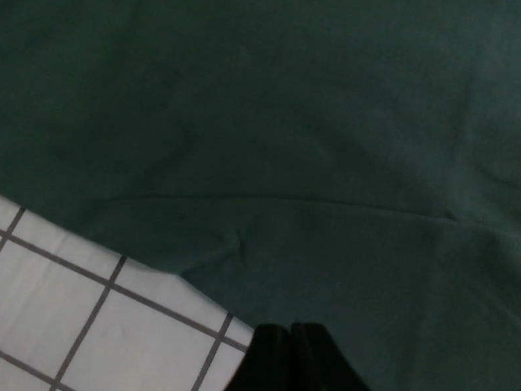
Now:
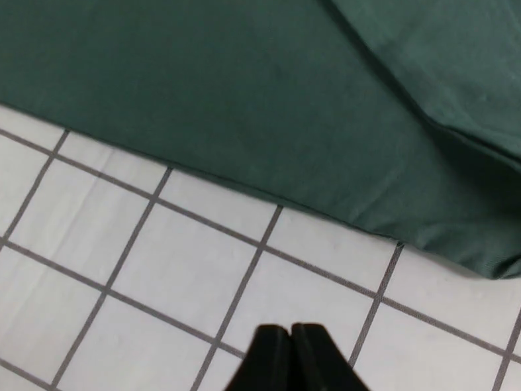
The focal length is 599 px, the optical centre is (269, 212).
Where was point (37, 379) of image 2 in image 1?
[41, 373]
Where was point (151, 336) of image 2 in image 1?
[154, 329]
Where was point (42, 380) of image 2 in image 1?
[45, 375]
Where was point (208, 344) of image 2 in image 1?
[211, 338]
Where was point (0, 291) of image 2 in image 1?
[4, 285]
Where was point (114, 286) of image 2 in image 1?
[117, 280]
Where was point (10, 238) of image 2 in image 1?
[14, 232]
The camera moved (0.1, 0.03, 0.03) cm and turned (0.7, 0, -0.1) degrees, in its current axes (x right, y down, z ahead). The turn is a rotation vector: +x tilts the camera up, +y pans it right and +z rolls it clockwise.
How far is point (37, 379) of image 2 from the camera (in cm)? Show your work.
Match in image 1: (41, 373)
Lens distortion: small
Without the rotation = (41, 373) rotated by (-0.7, 0, 0.1) degrees = (40, 380)
Parallax in x = 40 - 37 = 3 px, too small to triangulate
Depth: about 22.4 cm
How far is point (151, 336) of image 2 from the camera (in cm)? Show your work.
Match in image 1: (154, 329)
Lens distortion: small
Without the rotation = (154, 329) rotated by (-0.7, 0, 0.1) degrees = (154, 336)
Parallax in x = 154 - 151 = 3 px, too small to triangulate
Depth: about 22.3 cm
